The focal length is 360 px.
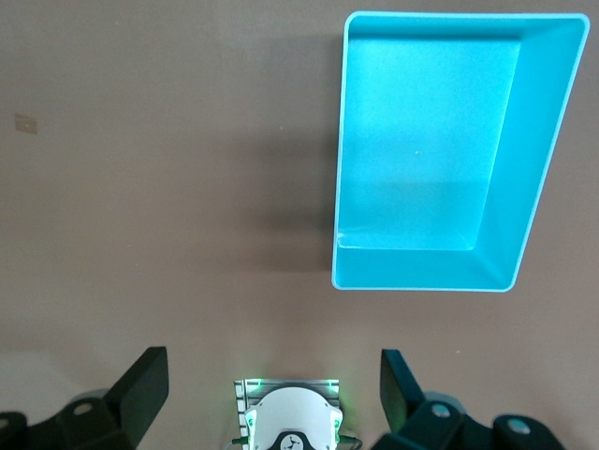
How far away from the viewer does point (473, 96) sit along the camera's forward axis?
472 millimetres

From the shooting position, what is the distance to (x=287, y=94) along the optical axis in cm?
47.6

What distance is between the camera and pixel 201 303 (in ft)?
1.996

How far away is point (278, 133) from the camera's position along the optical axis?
1.627 ft

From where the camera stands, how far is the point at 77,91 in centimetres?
47.8

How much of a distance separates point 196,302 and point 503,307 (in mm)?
514

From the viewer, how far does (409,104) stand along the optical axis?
0.478m

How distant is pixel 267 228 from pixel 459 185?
287mm

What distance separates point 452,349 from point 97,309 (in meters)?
0.623

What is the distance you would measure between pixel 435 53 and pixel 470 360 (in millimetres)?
515

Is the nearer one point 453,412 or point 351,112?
point 453,412

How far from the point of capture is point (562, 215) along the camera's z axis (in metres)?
0.535

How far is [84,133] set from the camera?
1.640 ft

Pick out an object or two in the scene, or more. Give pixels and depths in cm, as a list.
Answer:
- bin (547, 159): 40.3 cm

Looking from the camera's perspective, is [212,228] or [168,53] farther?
[212,228]

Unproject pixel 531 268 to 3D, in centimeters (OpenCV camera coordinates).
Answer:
(36.4, 6.7, 57.1)

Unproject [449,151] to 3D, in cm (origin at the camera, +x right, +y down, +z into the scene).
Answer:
(20.5, -10.4, 50.1)
